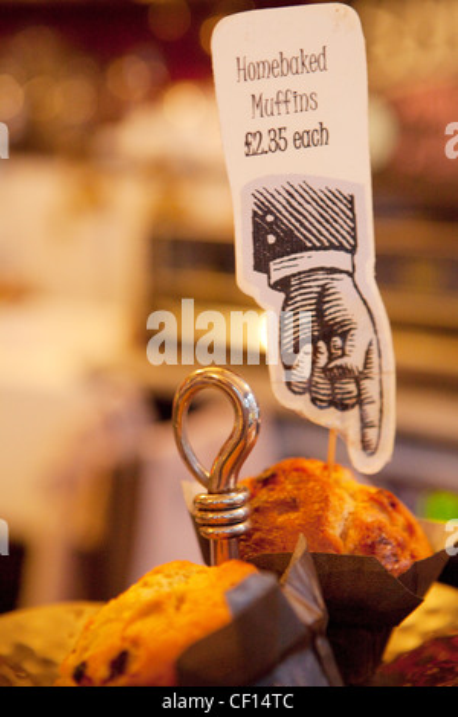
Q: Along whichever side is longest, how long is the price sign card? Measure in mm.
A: 189
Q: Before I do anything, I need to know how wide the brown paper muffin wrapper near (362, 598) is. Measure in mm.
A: 86
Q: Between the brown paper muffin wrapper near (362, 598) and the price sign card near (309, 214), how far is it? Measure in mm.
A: 155
